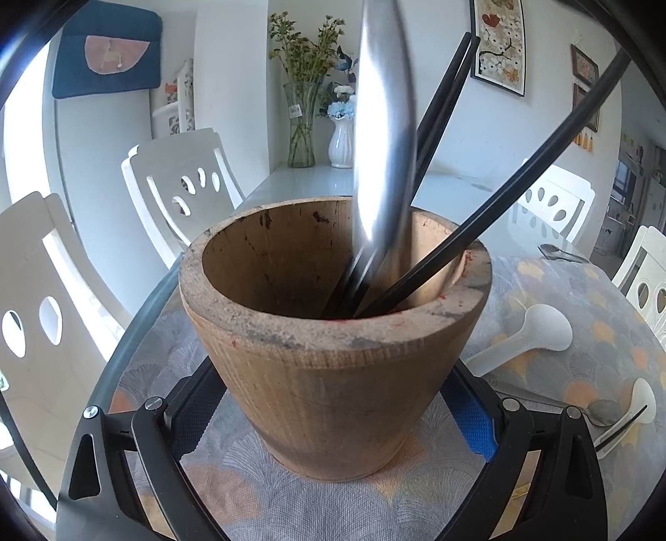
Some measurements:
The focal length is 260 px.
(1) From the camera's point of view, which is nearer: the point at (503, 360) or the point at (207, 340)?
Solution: point at (207, 340)
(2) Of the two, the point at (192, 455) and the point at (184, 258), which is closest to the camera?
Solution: point at (184, 258)
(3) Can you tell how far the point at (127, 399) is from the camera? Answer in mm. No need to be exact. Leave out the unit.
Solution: 125
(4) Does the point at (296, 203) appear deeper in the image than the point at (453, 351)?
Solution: Yes
